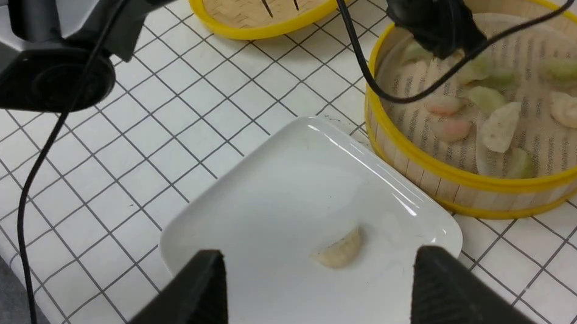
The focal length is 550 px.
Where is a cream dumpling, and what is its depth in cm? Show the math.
Location: (339, 248)
Endpoints: (323, 264), (363, 238)
Size in the image = sqrt((363 - 323)^2 + (264 - 238)^2) = 48 px
Real size ≈ 5.0 cm
Distance from the camera = focal length * real size / size in the image = 550 * 5.0 / 48 = 57.3 cm
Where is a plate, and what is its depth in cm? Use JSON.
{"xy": [275, 191], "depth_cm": 60.0}
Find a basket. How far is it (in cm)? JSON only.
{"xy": [506, 185], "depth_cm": 51.5}
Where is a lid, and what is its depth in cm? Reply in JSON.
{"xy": [260, 11], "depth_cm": 71.4}
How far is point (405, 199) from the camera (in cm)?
57.9
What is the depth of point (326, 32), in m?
0.72
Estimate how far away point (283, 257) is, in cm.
56.0
